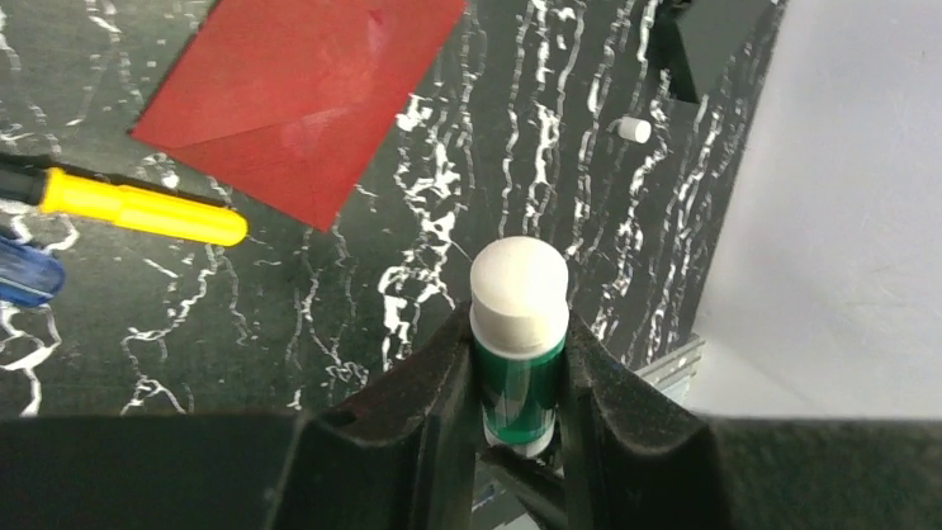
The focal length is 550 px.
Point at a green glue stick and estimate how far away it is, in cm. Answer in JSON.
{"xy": [520, 269], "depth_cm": 9.6}
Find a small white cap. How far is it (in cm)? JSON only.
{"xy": [637, 129], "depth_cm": 49.5}
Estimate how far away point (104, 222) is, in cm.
24.3
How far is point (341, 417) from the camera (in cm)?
7.6
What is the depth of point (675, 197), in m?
0.629
